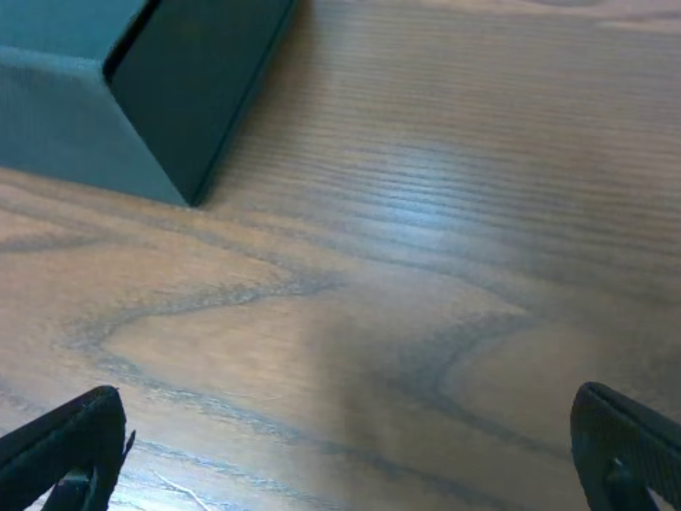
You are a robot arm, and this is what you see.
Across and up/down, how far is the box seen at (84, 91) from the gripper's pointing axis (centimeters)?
Left 8.5 centimeters, up 5.7 centimeters.
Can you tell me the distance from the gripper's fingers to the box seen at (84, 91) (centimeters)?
13.4 centimeters.
